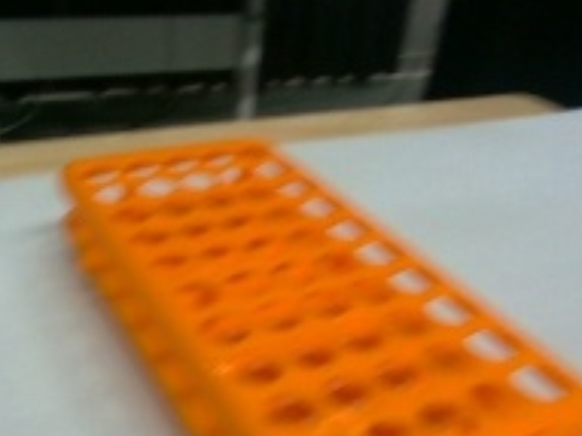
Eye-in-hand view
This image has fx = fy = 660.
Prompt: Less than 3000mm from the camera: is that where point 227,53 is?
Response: yes

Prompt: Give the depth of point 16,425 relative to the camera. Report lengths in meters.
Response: 0.240m

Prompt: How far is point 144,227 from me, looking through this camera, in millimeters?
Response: 290mm

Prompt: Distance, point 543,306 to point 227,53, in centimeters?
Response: 170.7cm

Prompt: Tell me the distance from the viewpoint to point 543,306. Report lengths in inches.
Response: 14.7in

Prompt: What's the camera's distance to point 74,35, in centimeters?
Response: 170.7cm

